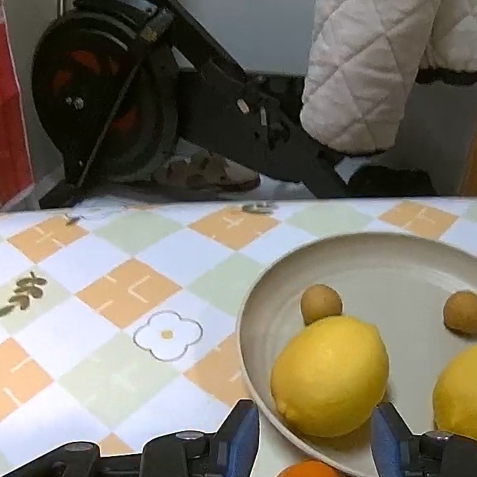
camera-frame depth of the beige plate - 13.8 inches.
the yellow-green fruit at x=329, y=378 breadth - 2.2 inches.
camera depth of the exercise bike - 41.6 inches.
